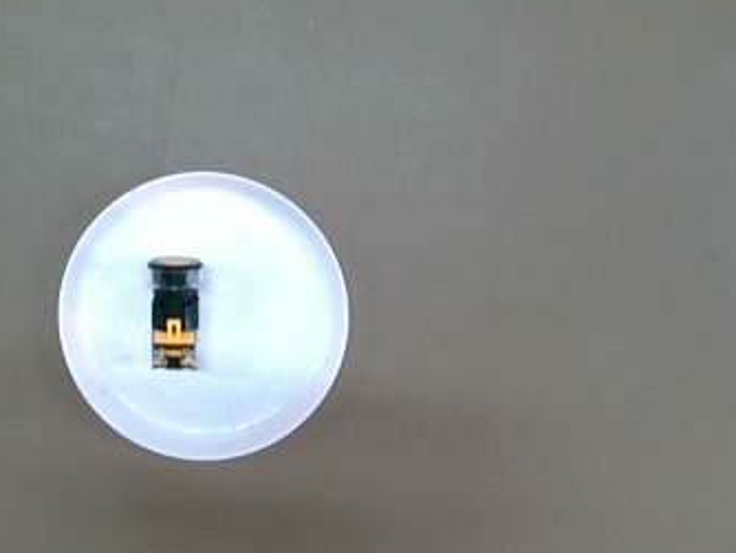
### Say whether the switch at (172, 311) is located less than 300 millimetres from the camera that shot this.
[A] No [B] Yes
A

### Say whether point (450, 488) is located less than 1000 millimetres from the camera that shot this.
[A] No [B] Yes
B

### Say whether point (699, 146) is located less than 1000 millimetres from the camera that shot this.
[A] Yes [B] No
A

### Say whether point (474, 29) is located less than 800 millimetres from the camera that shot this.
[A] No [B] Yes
B

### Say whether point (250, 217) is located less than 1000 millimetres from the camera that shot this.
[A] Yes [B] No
A

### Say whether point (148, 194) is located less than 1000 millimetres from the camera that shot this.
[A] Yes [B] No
A

